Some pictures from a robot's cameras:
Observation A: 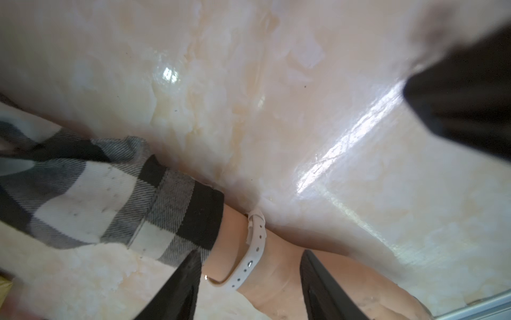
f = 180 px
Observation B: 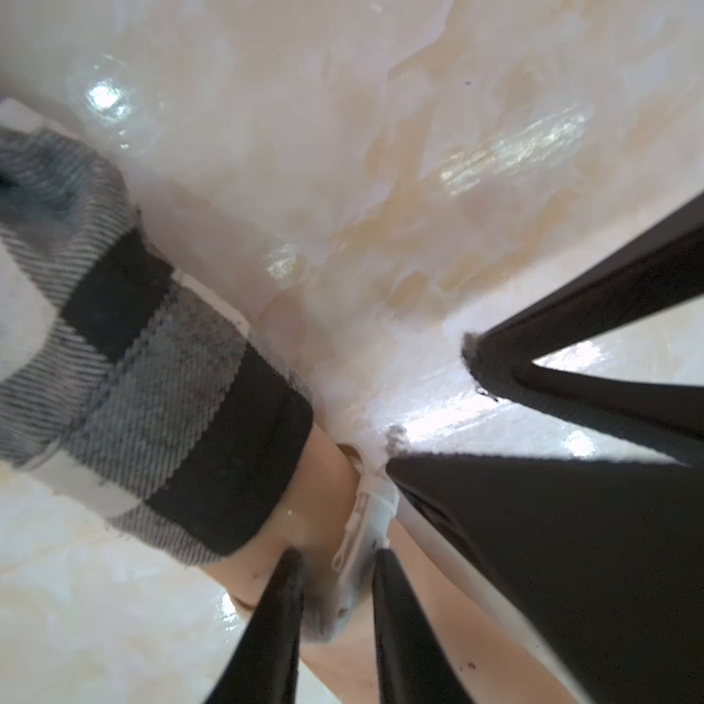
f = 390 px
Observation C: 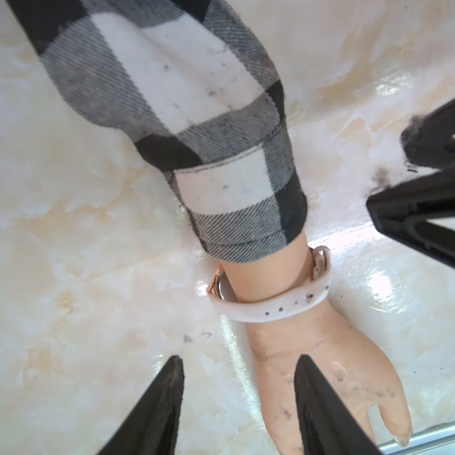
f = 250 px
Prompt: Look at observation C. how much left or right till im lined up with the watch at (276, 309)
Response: right 0.016m

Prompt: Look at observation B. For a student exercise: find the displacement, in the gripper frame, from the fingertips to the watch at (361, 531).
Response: right 0.005m; up 0.001m; forward 0.009m

